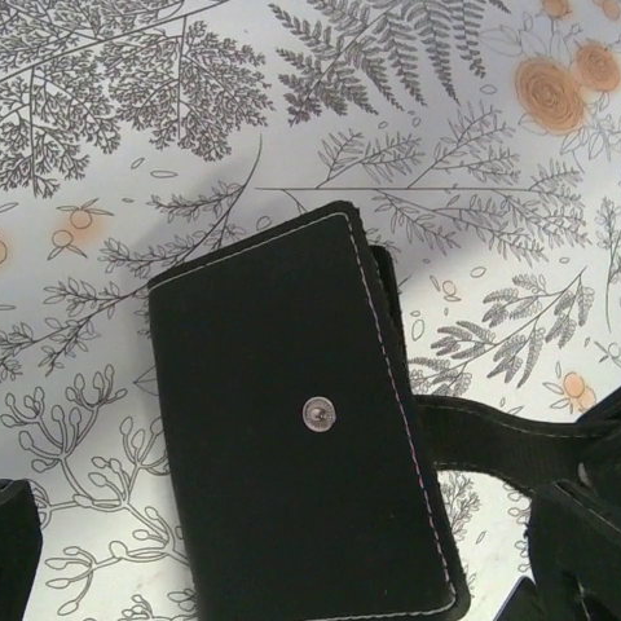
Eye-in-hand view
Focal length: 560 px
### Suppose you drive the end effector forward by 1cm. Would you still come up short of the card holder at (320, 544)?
Yes

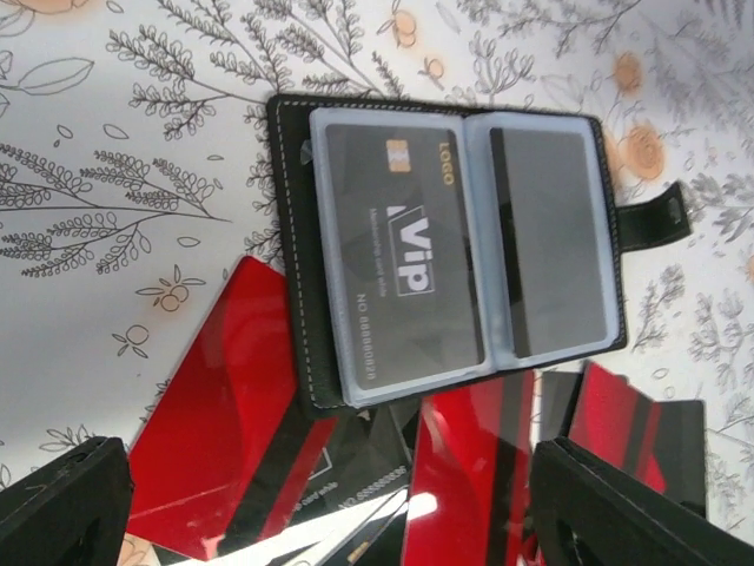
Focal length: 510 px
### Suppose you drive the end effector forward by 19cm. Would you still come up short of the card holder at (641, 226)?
No

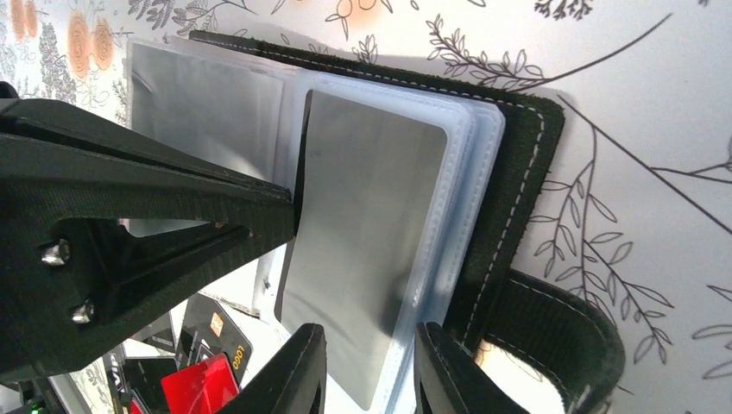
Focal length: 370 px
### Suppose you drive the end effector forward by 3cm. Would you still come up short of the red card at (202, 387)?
Yes

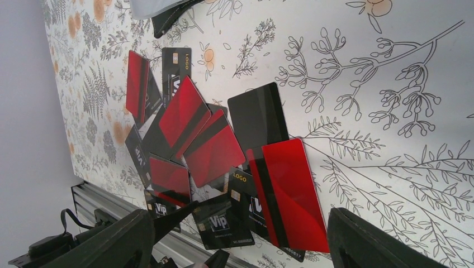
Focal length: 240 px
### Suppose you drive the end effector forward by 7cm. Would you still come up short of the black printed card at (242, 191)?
Yes

